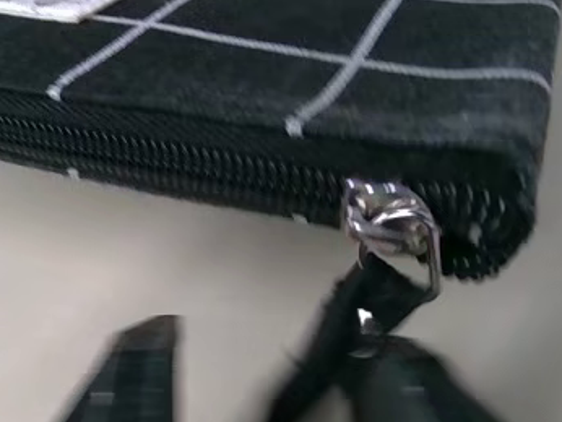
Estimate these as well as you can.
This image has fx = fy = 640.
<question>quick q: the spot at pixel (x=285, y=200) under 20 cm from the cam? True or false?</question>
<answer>True.</answer>
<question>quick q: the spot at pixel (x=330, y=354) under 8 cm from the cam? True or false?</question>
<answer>False.</answer>
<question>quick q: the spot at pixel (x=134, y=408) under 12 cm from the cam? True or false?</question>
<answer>True.</answer>
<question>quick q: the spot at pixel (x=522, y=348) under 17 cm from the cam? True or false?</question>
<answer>True.</answer>
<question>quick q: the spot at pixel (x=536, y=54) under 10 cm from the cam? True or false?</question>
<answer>False.</answer>
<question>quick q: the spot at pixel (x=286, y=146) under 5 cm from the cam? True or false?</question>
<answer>False.</answer>
